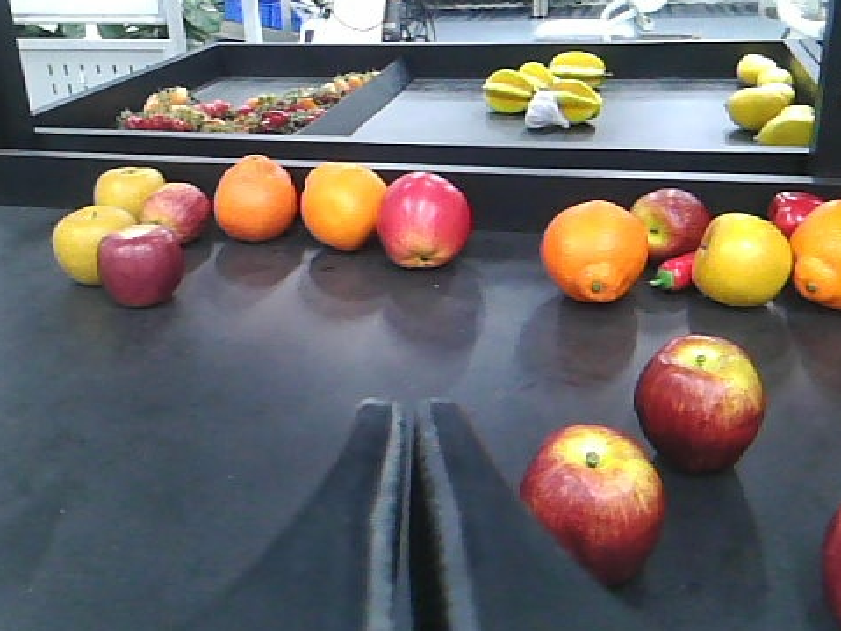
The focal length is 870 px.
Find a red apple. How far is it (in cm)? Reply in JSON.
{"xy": [697, 398], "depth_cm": 52.6}
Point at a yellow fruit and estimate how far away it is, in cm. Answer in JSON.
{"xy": [745, 257], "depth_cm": 74.9}
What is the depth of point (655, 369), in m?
0.552
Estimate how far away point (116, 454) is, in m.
0.616
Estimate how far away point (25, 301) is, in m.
0.869
